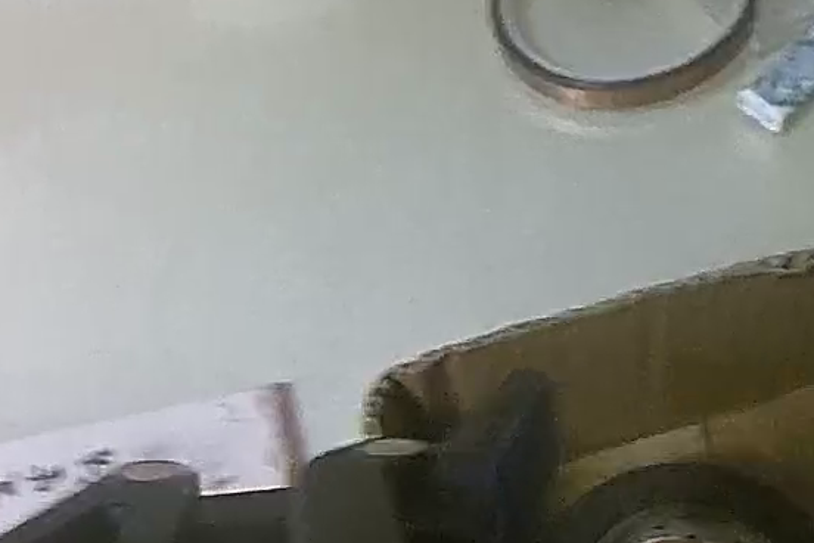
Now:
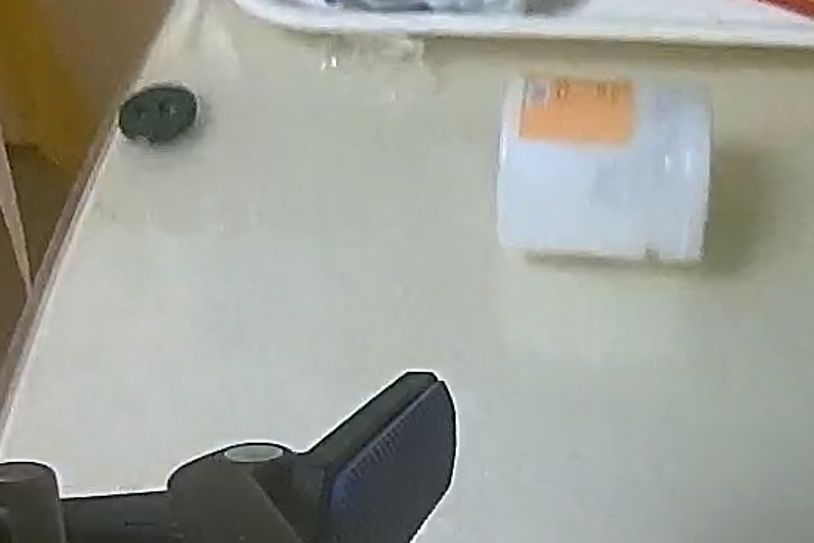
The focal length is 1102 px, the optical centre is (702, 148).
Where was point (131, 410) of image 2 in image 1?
out of view
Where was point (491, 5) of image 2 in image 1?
out of view
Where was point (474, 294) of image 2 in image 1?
out of view
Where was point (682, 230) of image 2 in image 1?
out of view
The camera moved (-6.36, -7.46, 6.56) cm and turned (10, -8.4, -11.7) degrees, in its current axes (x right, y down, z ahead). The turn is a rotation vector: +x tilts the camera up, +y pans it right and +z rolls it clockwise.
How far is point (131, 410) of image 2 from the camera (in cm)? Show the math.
Same point in image 1: out of view, so can't triangulate
Depth by eye ~ 28.6 cm
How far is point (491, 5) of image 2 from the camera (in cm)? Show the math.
Same point in image 1: out of view, so can't triangulate
Depth by eye ~ 40.0 cm
